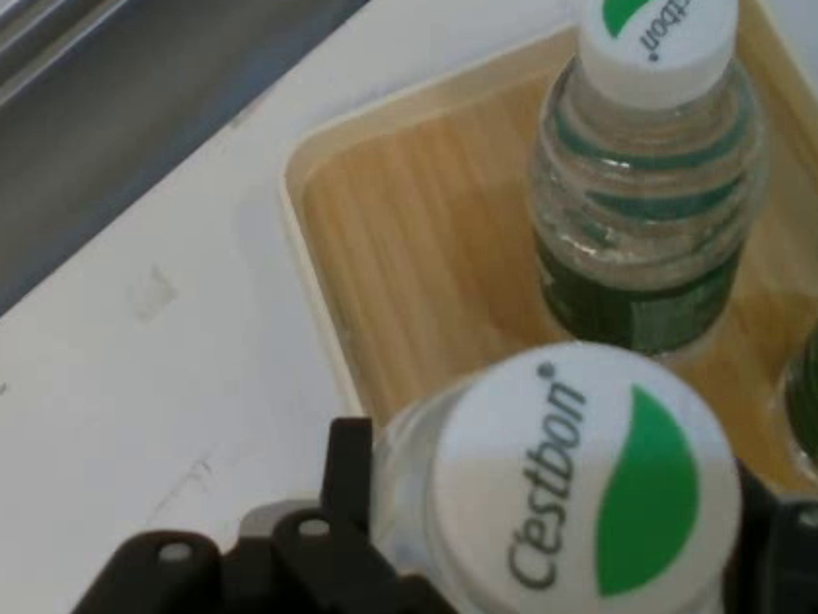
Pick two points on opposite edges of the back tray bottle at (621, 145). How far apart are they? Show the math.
Actual span ≈ 5.5 cm
Opposite edges: (539, 130), (765, 172)
Apparent span = √((765 - 539)² + (172 - 130)²) = 230 px
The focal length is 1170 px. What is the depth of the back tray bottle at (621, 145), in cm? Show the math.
Depth = focal length · actual span / apparent span = 1170 · 5.5 / 230 = 28.0 cm
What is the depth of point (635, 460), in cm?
14.8
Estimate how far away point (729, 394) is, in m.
0.40
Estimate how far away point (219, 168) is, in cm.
48.4
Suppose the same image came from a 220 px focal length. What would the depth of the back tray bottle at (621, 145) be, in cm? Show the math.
Depth = focal length · actual span / apparent span = 220 · 5.5 / 230 = 5.3 cm
